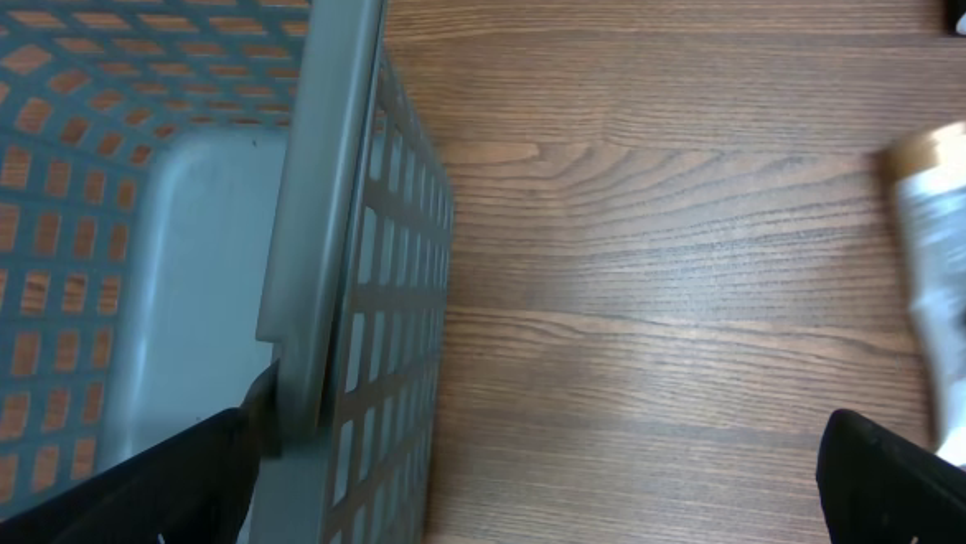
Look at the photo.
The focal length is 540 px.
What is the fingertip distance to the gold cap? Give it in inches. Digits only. 15.0
